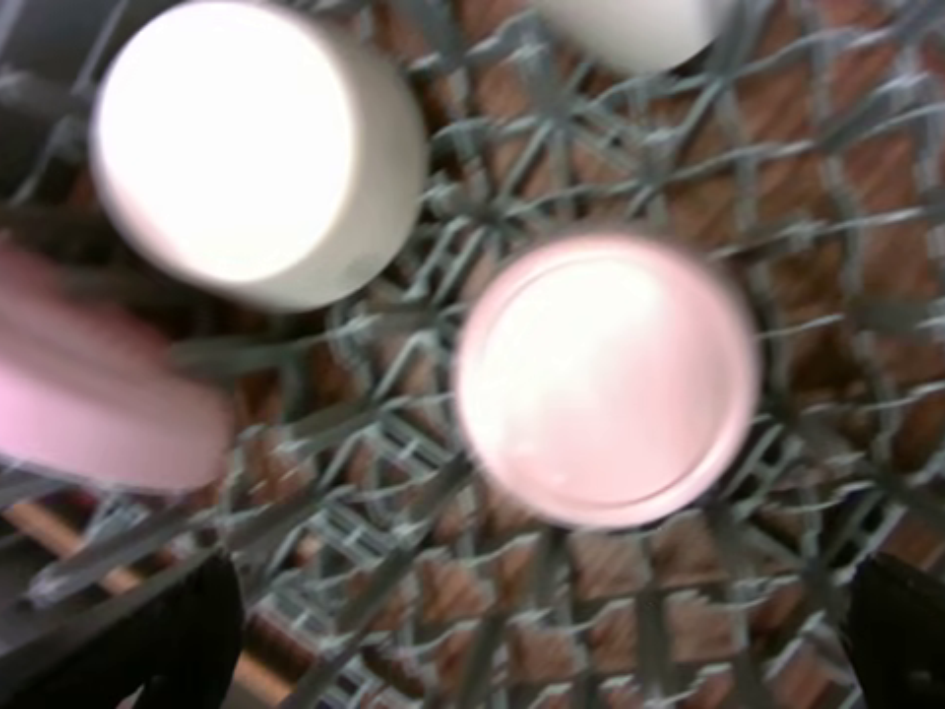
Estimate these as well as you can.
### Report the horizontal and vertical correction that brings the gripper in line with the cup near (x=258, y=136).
3.8 inches left, then 1.9 inches up.

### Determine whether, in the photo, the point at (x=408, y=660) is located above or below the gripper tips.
Below.

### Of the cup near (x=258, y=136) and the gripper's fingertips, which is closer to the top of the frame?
The cup near (x=258, y=136).

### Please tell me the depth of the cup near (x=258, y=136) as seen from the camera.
8.5 inches.

